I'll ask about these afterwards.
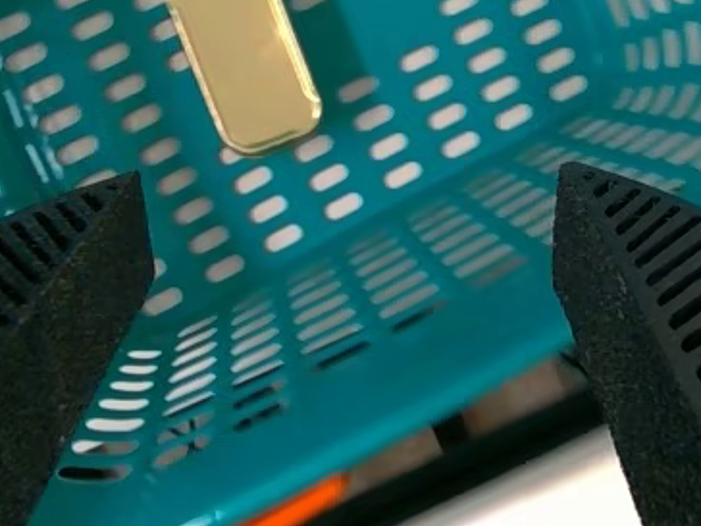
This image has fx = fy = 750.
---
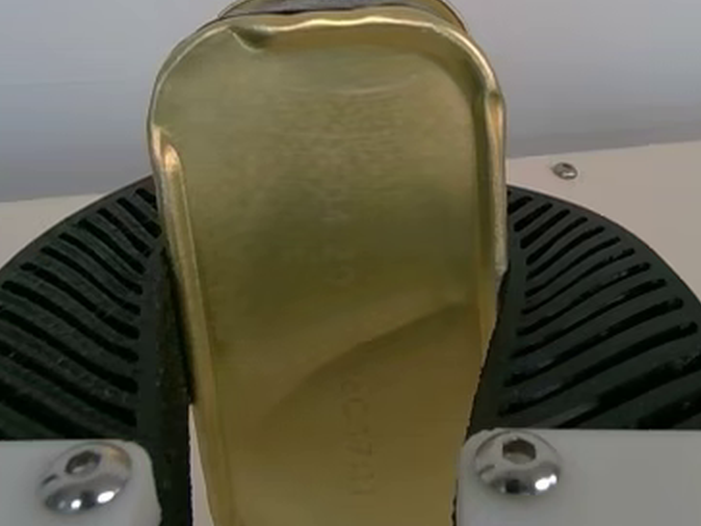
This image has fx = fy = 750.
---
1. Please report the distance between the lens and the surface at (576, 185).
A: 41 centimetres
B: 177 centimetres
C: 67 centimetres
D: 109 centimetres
A
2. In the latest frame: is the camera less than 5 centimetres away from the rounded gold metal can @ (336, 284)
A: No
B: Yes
A
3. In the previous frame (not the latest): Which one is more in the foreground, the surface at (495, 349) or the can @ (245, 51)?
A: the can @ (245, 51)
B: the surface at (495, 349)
B
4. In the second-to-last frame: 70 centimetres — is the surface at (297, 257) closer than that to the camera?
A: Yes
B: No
A
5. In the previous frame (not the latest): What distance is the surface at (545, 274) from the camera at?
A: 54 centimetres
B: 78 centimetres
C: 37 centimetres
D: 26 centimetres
D
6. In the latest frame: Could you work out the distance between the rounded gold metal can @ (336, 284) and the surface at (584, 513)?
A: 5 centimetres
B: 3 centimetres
A
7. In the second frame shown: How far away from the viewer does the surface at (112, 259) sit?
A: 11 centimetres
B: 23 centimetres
A
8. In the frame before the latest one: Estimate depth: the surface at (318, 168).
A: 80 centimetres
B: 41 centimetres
B
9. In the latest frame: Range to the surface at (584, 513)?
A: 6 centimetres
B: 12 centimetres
A
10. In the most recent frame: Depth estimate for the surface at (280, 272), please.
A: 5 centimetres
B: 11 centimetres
B
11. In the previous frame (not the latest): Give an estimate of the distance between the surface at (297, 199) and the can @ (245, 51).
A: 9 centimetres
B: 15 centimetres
A
